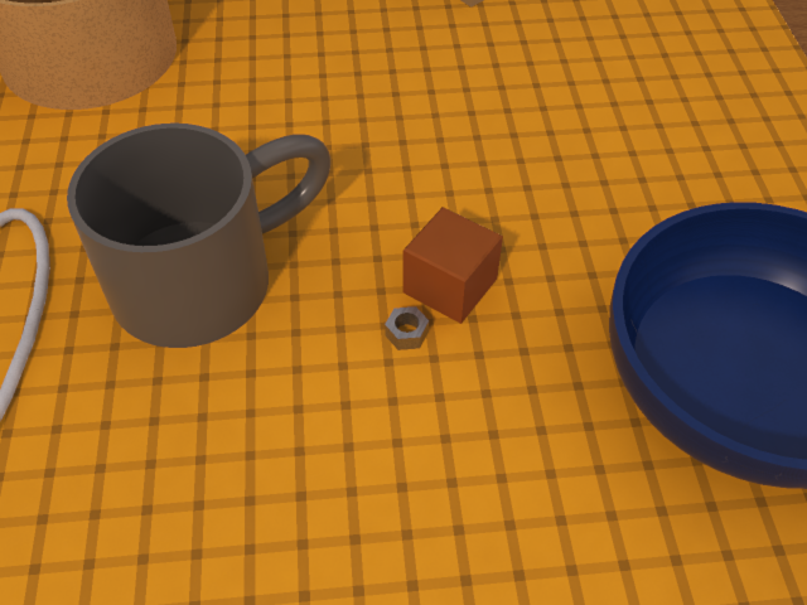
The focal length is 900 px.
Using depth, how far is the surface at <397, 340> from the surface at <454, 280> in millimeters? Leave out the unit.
35
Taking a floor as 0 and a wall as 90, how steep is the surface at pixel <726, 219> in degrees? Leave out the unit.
87
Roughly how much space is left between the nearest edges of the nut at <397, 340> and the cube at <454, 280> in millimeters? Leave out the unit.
8
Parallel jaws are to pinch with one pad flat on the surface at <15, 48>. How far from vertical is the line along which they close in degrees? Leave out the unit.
90
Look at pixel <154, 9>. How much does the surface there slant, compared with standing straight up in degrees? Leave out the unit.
0
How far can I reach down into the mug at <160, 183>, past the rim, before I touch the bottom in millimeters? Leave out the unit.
56
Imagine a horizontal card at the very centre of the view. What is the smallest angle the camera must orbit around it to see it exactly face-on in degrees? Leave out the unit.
38
